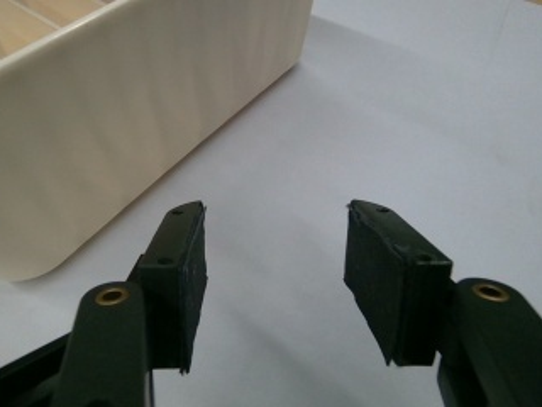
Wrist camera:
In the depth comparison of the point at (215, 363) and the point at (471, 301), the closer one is the point at (471, 301).
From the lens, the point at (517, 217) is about 0.18 metres away.
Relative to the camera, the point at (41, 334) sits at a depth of 0.14 metres.
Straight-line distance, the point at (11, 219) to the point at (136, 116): 0.06 metres.
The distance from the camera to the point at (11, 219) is 0.11 metres.
